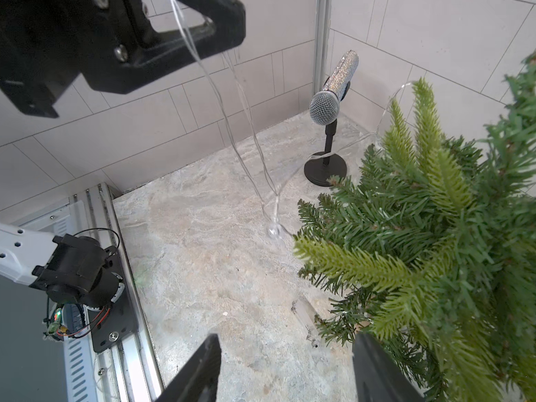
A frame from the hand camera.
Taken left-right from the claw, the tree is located 9.6cm to the right.
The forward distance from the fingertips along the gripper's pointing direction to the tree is 5.2cm.
